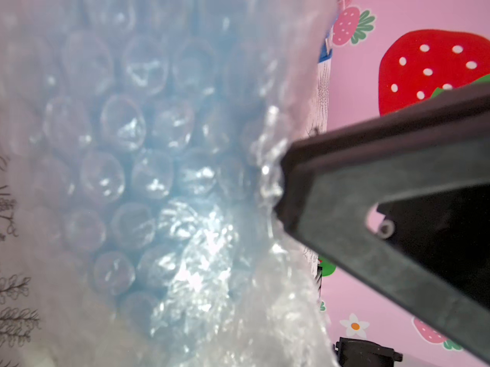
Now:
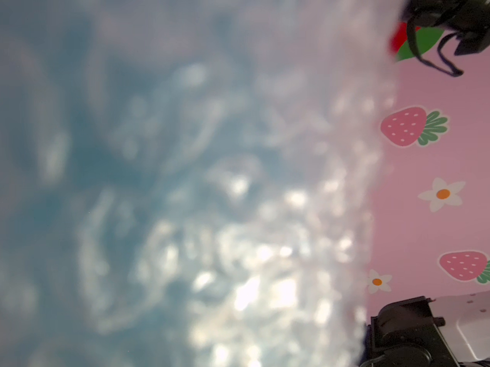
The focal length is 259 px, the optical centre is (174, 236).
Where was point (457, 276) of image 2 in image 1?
[426, 337]
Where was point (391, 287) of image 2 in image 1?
[366, 333]
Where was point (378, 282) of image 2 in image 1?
[356, 326]
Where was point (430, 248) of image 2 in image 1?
hidden
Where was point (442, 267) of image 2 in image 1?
[414, 325]
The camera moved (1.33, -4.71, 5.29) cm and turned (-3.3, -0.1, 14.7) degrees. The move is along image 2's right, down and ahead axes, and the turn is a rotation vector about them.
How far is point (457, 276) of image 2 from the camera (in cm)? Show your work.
Match in image 1: (426, 337)
Lens distortion: small, but non-square pixels can throw off triangulation
Estimated depth ≈ 56.9 cm
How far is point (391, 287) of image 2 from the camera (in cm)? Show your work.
Match in image 1: (366, 333)
Lens distortion: small, but non-square pixels can throw off triangulation
Estimated depth ≈ 63.8 cm
